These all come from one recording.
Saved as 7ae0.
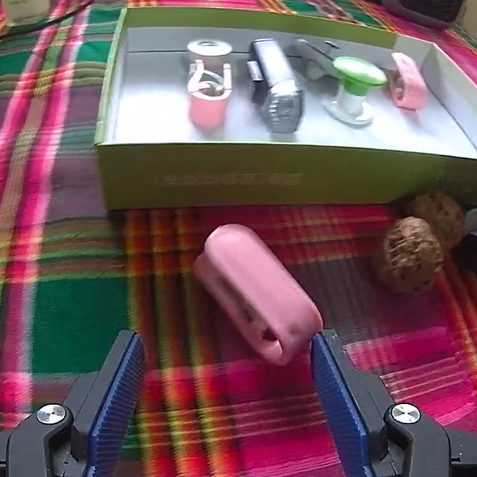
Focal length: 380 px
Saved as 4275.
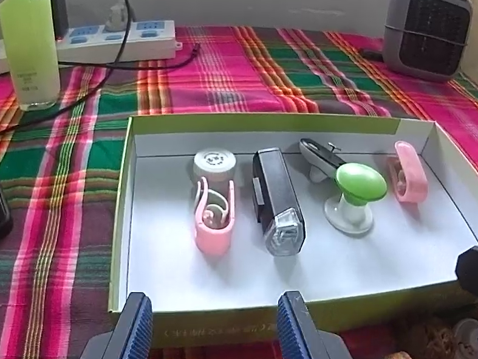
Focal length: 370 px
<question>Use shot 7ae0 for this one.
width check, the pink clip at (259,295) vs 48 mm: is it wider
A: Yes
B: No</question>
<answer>B</answer>
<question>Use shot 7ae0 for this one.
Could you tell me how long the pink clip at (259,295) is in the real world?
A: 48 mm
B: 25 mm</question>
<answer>A</answer>
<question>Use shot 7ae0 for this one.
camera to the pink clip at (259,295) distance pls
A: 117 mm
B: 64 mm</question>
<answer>A</answer>
